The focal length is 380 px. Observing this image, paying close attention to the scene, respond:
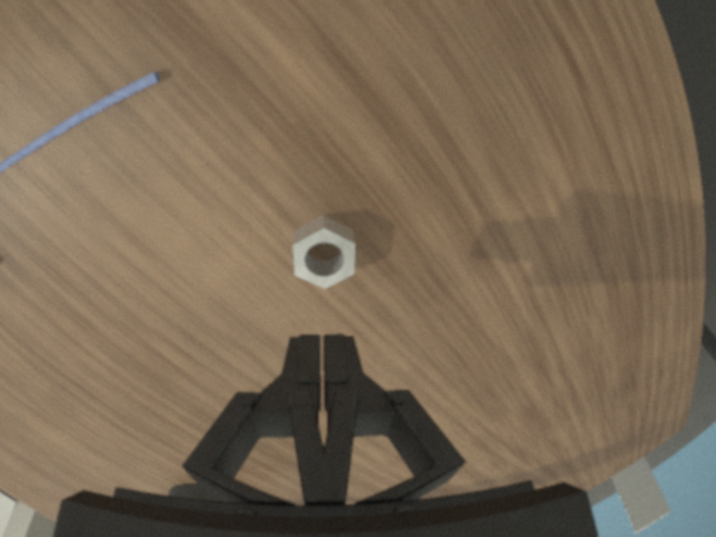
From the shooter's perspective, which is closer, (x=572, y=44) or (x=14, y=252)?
(x=572, y=44)

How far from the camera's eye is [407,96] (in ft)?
0.46

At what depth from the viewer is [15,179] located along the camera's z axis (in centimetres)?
13.2

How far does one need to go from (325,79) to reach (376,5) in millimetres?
36

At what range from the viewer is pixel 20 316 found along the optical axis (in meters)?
0.17

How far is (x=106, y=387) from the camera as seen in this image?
0.697 ft

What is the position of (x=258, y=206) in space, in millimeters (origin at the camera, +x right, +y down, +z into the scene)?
(-42, -27, 158)

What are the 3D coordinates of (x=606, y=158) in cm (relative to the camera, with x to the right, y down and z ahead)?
(12.7, -5.5, 16.1)

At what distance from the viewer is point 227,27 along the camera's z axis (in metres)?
0.12

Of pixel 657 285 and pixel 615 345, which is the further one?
pixel 615 345

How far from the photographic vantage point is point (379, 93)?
13.8 centimetres

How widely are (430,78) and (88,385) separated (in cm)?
27.8

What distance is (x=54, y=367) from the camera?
0.658 ft

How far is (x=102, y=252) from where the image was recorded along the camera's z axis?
160 millimetres

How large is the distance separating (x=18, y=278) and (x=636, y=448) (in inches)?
25.22

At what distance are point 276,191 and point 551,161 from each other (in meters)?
0.13
